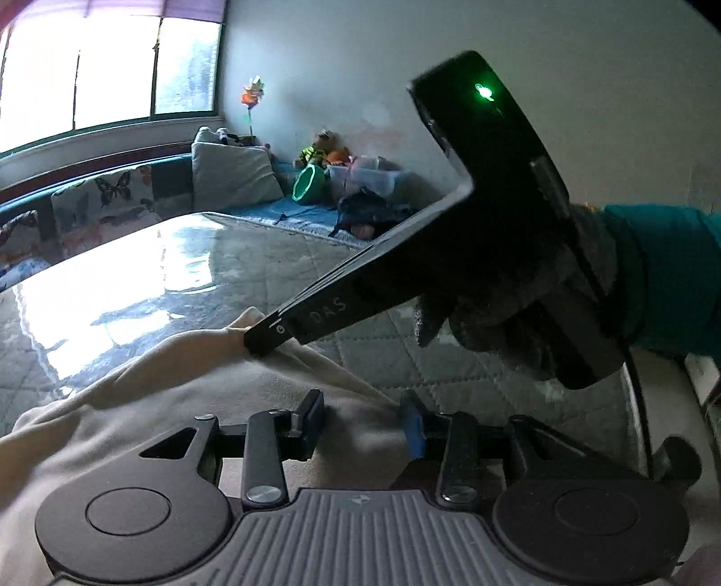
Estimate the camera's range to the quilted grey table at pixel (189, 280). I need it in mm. 325mm, roughly.
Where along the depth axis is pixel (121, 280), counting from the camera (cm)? Roughly 31.3cm.
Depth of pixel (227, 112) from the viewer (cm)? Roughly 243.7cm from the viewpoint.
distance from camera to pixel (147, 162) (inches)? About 62.9in.
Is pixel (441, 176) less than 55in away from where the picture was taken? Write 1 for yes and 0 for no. 0
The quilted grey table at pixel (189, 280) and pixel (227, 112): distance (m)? Just about 2.955m.
